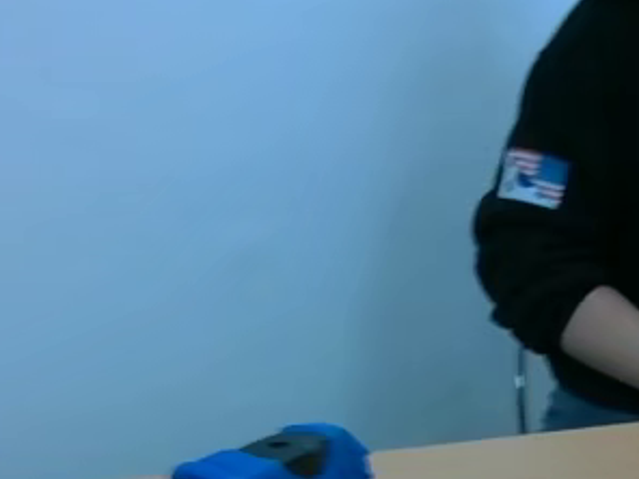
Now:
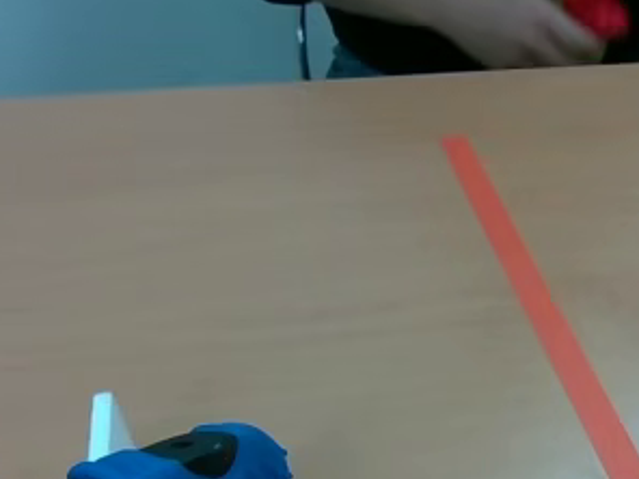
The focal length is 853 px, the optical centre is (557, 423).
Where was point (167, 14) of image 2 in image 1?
[405, 368]
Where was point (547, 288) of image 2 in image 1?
out of view
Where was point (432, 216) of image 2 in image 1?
out of view
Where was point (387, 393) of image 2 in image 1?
out of view
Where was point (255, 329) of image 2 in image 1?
out of view
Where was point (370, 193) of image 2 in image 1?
out of view
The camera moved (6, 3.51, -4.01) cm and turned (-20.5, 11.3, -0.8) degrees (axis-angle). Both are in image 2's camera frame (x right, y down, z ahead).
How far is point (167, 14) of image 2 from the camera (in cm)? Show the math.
In image 1: (405, 368)
Lens distortion: too large to triangulate
Depth: about 97.4 cm
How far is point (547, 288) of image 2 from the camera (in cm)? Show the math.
In image 1: out of view, so can't triangulate
Depth: about 49.5 cm
